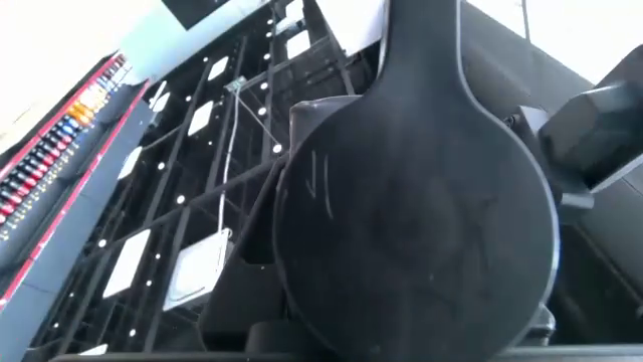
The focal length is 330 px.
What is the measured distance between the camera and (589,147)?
19.2 centimetres

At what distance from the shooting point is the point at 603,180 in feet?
0.64

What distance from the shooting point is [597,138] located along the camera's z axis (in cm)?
18.7

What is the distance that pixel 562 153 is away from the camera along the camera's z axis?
20.3 cm
